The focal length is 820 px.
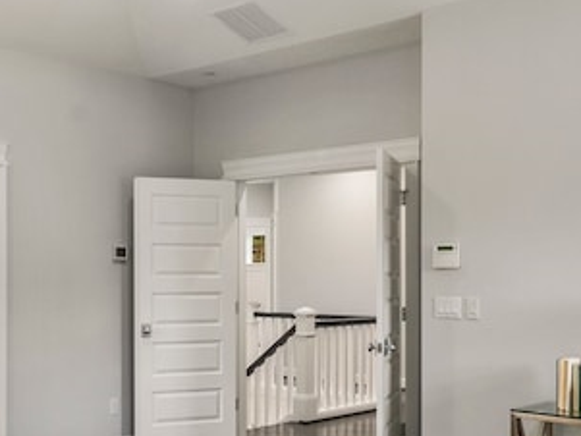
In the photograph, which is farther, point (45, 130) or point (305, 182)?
point (305, 182)

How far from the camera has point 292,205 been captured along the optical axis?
10.9m

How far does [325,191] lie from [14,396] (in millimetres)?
6075

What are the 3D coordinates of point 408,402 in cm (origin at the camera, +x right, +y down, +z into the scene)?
(77, 121, 535)

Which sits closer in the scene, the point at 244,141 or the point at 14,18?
the point at 14,18

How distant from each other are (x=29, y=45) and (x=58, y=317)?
1.85 meters

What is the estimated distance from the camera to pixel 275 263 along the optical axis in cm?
1100

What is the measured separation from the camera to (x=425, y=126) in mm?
4771

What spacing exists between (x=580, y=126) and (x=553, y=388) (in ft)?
4.31

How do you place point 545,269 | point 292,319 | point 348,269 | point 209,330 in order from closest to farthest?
point 545,269 < point 209,330 < point 292,319 < point 348,269

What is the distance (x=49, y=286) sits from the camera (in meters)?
5.61

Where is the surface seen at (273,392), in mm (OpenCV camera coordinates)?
(-166, 1670, 7720)

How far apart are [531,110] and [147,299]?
301 centimetres

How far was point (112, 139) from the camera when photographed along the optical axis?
6.09m

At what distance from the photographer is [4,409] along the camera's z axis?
5.21m

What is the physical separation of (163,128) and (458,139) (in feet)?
8.82

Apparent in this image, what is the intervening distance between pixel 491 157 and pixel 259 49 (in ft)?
6.02

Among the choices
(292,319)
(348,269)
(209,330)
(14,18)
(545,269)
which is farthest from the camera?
(348,269)

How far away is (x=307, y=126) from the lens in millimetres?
5985

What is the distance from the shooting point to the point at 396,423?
16.4 ft

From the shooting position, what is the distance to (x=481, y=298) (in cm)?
444

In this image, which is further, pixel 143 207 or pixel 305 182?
pixel 305 182

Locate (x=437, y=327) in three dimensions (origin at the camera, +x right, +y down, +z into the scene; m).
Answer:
(0.82, 0.62, 4.62)
